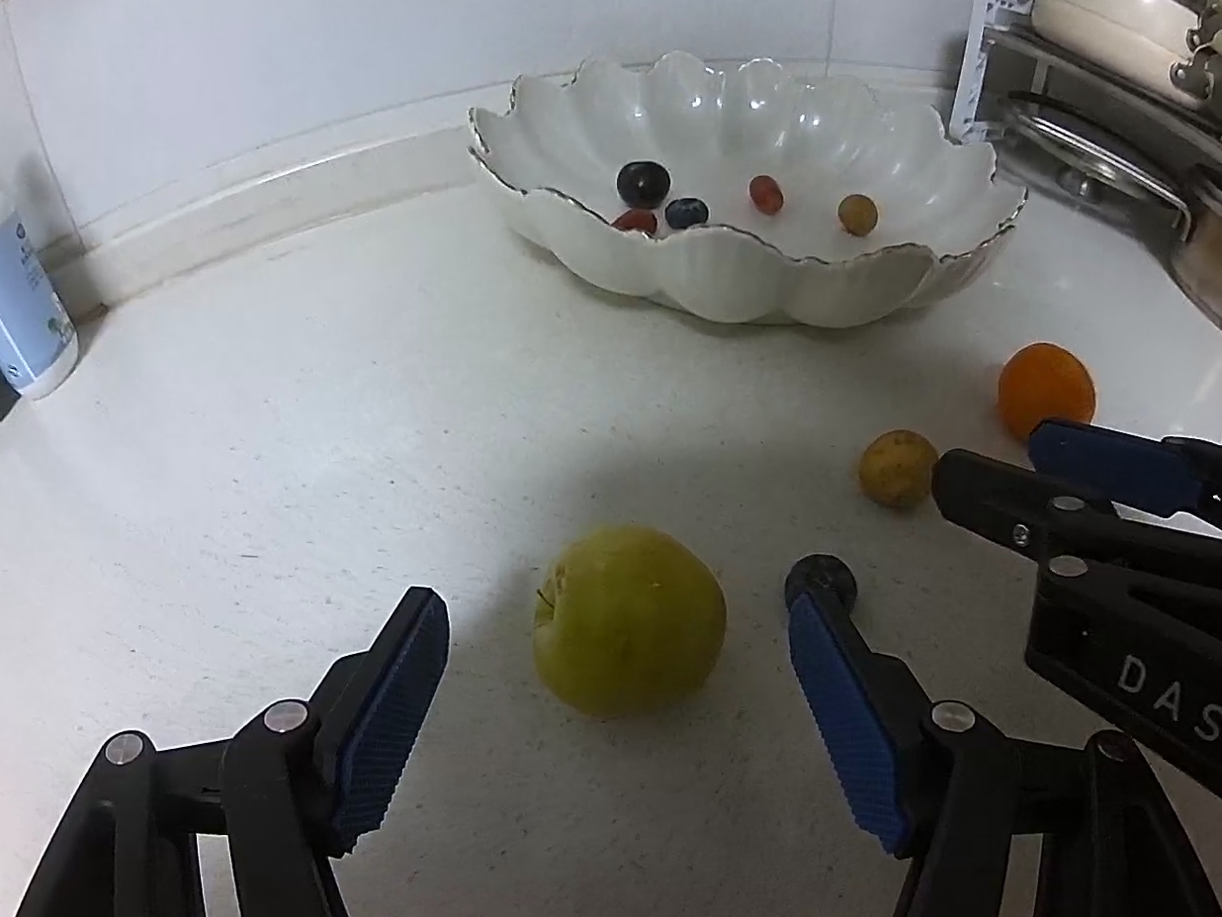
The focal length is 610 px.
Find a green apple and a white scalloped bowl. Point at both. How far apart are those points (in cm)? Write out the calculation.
Green apple: at (627, 634), depth ≈ 12.6 cm
White scalloped bowl: at (556, 152), depth ≈ 32.8 cm
Difference across the image ≈ 21.2 cm
Depth difference = 32.8 - 12.6 = 20.2 cm
Distance = √(difference across the image² + depth difference²) = √(21.2² + 20.2²) = 29.3 cm
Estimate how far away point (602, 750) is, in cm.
14.5
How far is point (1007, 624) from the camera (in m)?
0.162
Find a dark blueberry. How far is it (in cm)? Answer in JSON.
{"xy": [644, 179], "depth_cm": 30.8}
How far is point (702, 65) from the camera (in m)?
0.364
